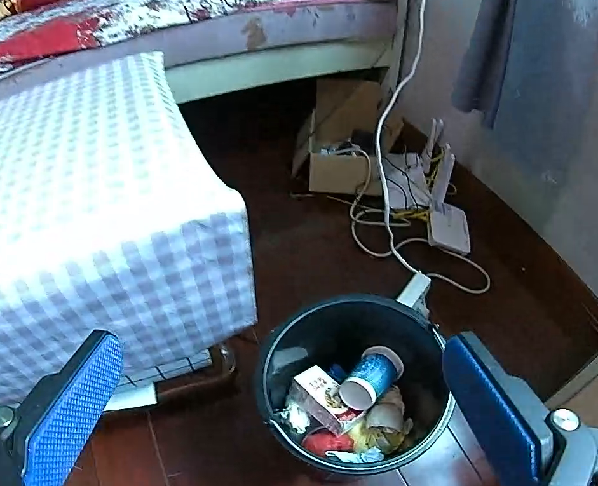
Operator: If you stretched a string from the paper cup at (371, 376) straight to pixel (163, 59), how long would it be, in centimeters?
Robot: 69 cm
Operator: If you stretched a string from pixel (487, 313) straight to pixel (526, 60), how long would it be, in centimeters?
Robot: 52 cm
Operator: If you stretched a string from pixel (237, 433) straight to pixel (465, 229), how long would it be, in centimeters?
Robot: 70 cm
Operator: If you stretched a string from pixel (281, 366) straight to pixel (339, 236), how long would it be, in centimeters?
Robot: 46 cm
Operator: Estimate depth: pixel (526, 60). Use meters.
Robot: 0.53 m
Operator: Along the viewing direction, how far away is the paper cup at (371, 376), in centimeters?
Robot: 50 cm
